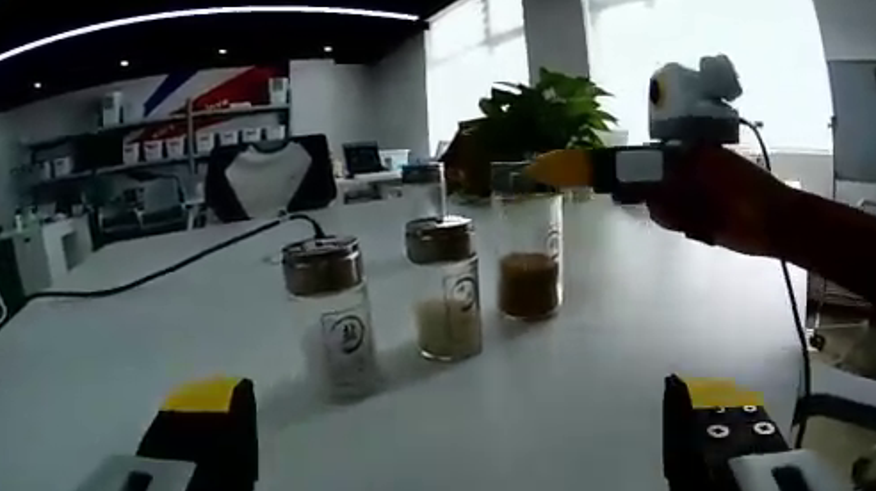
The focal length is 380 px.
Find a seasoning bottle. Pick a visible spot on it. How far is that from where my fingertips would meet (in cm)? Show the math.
Where the fingertips would meet: at (455, 363), depth ≈ 12.4 cm
Seasoning bottle: at (440, 242), depth ≈ 21.8 cm
Ahead = object depth - fingertip depth = 21.8 - 12.4 = 9.4 cm
Right of the fingertips ≈ -1.0 cm
Down from the fingertips ≈ -3.7 cm
Total distance = sqrt(ahead^2 + right^2 + down^2) = sqrt(9.4^2 + (-1.0)^2 + (-3.7)^2) = 10.2 cm
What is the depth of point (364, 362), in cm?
18.7
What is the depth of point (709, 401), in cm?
7.8
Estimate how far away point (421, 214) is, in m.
0.45
